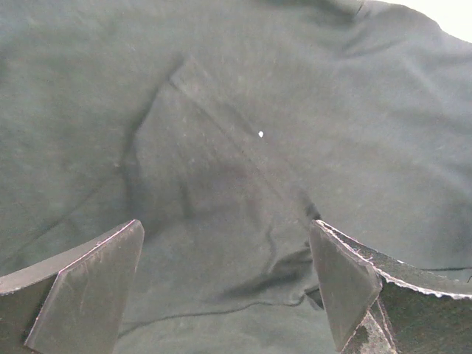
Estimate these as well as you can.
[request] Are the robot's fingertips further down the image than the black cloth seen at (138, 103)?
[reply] Yes
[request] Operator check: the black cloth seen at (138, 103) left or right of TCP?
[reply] Left
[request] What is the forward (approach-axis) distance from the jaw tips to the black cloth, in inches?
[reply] 3.0 inches
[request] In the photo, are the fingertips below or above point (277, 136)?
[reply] Below
